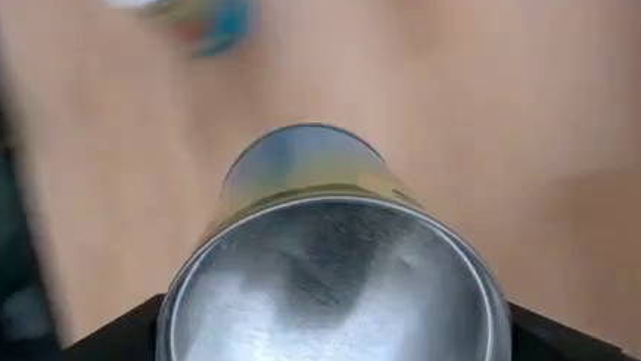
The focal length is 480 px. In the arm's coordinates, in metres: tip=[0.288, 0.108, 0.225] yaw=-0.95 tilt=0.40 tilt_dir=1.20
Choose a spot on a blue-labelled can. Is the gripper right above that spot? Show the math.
Blue-labelled can: pixel (329, 348)
Spot straight below the gripper: (330, 312)
Error right in the picture ≈ 0.002 m
Error up in the picture ≈ -0.002 m
Picture right, in the arm's axes = (cos(yaw), sin(yaw)) = (cos(-0.95), sin(-0.95)) = (0.582, -0.813)
Picture up, in the arm's axes = (-sin(yaw), cos(yaw)) = (0.813, 0.582)
Move = error right * picture right + error up * picture up = 0.002 * (0.582, -0.813) + (-0.002) * (0.813, 0.582) = (0.000, -0.003) m
New position = tip + move = (0.288, 0.108) + (0.000, -0.003) = (0.288, 0.105) m
Distance to move = sqrt(0.000^2 + (-0.003)^2) = 0.003 m
Lined up (within 0.02 m)? 0.003 < 0.02, so yes
